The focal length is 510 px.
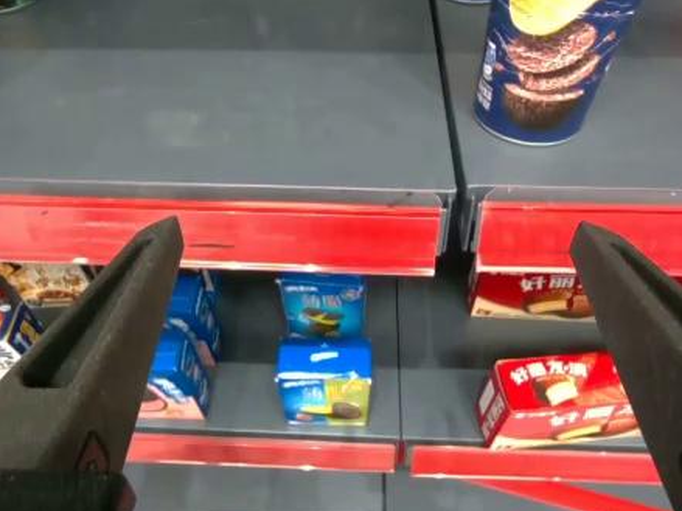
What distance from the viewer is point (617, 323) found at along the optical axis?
104mm

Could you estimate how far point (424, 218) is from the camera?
0.886 ft

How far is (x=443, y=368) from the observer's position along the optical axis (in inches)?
26.24

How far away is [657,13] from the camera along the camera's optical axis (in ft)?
1.235

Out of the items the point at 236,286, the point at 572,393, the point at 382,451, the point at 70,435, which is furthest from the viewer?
the point at 236,286

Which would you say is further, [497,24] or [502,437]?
[502,437]

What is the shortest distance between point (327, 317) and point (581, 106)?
0.424m

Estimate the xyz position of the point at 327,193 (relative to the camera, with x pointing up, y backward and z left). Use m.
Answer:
(0.034, -0.274, 0.008)

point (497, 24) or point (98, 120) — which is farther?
point (98, 120)

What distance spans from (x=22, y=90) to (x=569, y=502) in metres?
1.028

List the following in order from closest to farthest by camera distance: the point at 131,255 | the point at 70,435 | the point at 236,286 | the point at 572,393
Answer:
the point at 70,435 → the point at 131,255 → the point at 572,393 → the point at 236,286

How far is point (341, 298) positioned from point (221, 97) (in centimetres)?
32.8

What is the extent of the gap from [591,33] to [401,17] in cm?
18.2

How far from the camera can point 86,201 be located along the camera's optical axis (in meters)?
0.279

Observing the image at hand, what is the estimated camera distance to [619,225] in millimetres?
265

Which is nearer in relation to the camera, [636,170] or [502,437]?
[636,170]

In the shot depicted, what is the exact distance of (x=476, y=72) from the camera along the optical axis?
0.334m

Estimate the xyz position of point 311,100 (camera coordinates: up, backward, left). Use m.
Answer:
(0.100, -0.324, 0.019)

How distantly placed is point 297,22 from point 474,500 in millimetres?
878

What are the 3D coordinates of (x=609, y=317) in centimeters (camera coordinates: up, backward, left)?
(-1.3, -10.7, -5.7)

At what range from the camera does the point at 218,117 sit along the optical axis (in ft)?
1.042

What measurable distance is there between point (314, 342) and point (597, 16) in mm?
401

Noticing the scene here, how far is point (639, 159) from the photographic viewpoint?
279mm
